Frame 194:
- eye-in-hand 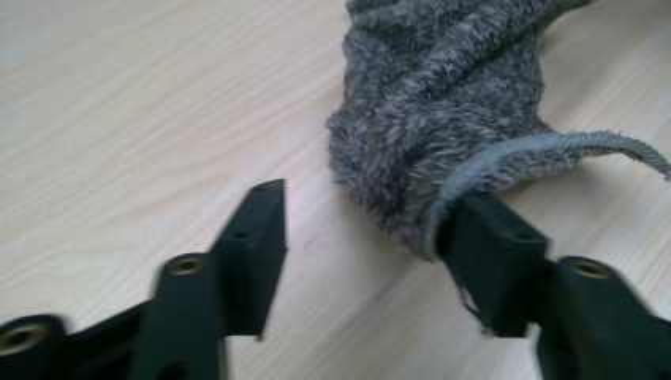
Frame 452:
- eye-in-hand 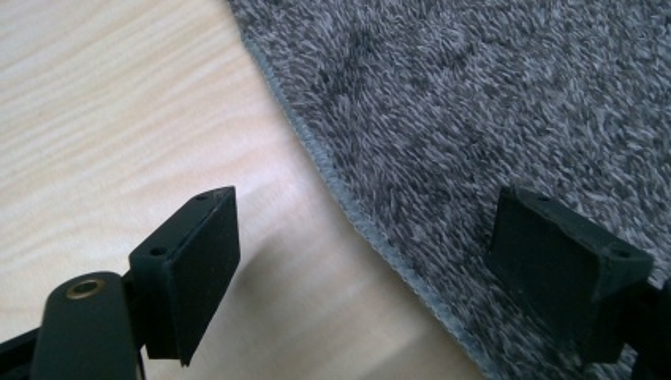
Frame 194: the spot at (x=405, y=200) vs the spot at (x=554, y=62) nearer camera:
The spot at (x=405, y=200).
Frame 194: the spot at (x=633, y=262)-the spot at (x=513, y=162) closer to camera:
The spot at (x=513, y=162).
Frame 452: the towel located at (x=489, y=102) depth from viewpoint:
4.2in.
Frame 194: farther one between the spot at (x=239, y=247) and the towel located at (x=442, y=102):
The towel located at (x=442, y=102).
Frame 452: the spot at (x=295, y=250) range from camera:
4.3in.
